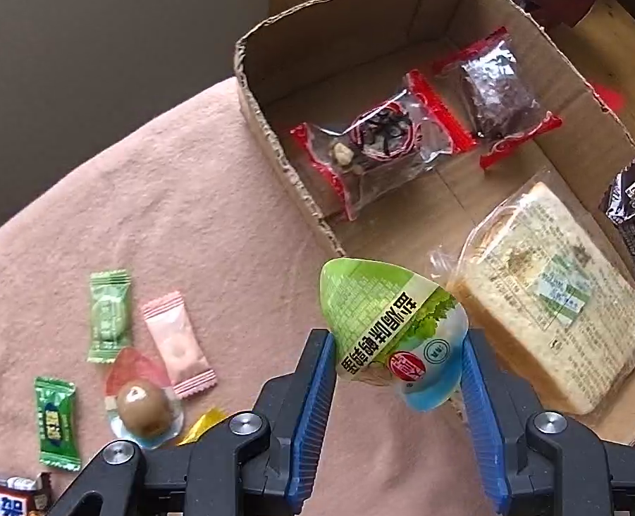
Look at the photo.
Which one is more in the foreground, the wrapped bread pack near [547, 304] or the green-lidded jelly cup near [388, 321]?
green-lidded jelly cup
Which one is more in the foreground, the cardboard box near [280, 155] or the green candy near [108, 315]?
cardboard box
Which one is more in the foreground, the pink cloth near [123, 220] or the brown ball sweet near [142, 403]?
brown ball sweet
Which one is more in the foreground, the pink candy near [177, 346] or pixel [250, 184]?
pink candy near [177, 346]
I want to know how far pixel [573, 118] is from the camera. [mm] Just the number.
216
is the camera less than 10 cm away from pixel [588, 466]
yes
